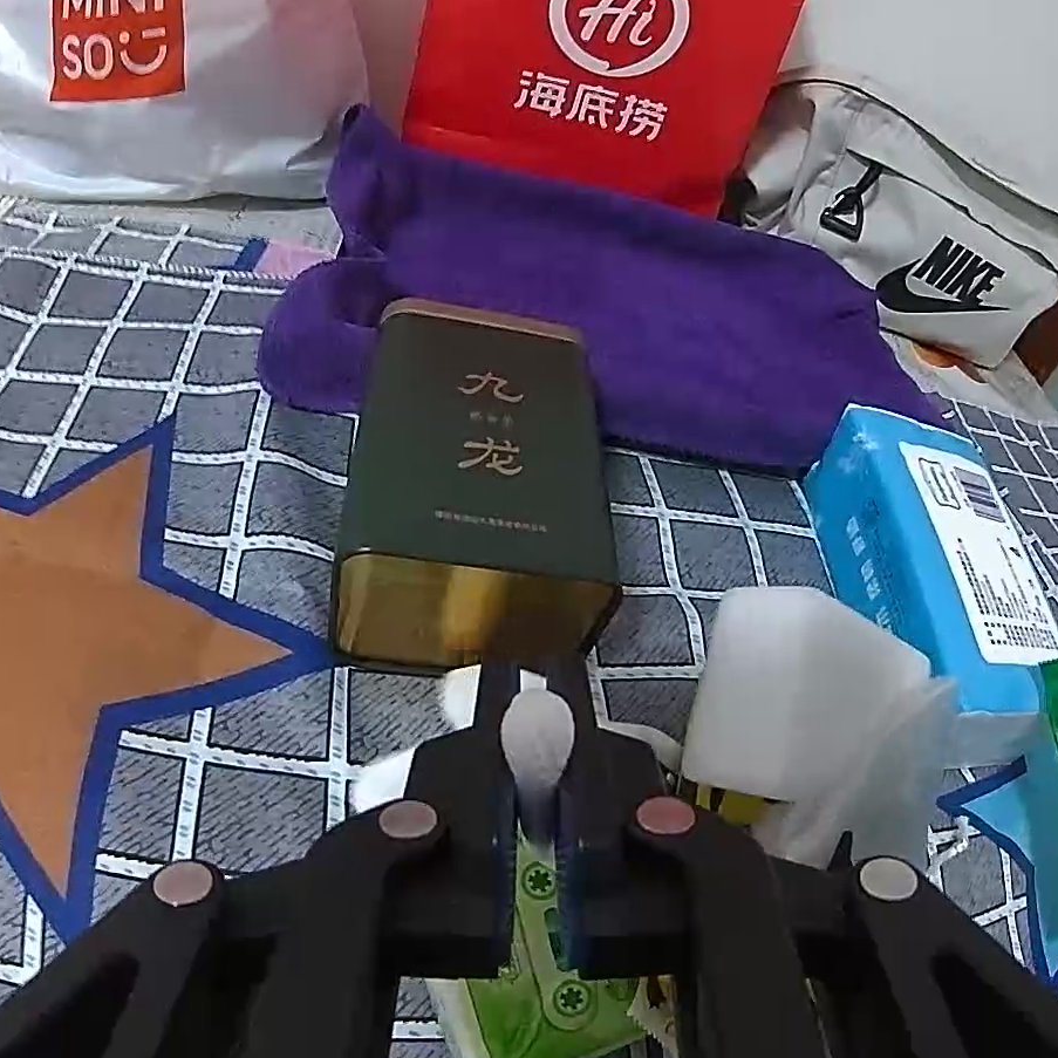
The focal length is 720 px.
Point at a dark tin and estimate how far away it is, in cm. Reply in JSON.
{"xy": [476, 478], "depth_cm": 20.6}
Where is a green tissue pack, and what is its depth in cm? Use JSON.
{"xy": [540, 1005], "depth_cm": 14.1}
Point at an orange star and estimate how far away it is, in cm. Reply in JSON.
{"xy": [36, 642], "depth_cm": 19.0}
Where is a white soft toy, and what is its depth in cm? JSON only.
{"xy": [537, 727], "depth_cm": 9.7}
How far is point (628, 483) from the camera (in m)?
0.31
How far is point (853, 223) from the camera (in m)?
0.46
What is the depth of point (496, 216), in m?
0.43
